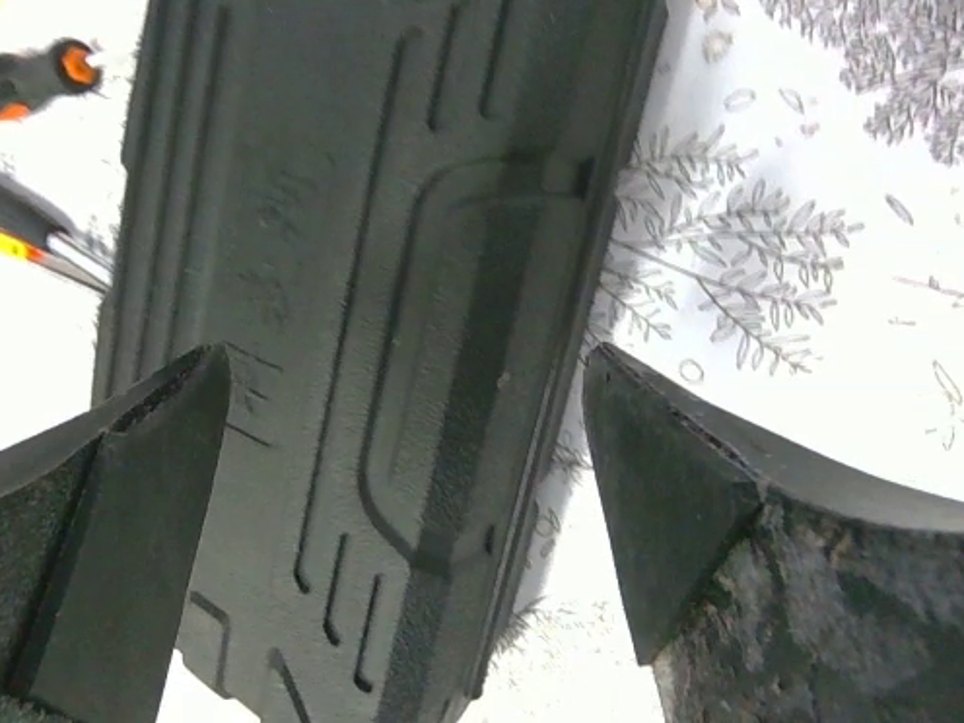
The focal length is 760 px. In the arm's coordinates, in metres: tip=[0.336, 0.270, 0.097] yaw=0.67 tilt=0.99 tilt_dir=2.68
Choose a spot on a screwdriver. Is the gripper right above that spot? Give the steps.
Screwdriver: pixel (8, 86)
Where the gripper would land: (458, 348)
Gap right in the picture ≈ -0.249 m
Gap up in the picture ≈ 0.094 m
Picture right, in the arm's axes = (cos(yaw), sin(yaw)) = (cos(0.67), sin(0.67)) = (0.784, 0.621)
Picture up, in the arm's axes = (-sin(yaw), cos(yaw)) = (-0.621, 0.784)
Move = gap right × picture right + gap up × picture up = -0.249 × (0.784, 0.621) + 0.094 × (-0.621, 0.784) = (-0.254, -0.081) m
Target = tip + move = (0.336, 0.270) + (-0.254, -0.081) = (0.082, 0.189) m
Length of the move = √((-0.254)² + (-0.081)²) = 0.267 m
Lined up (within 0.02 m)? 0.267 ≥ 0.02, so no
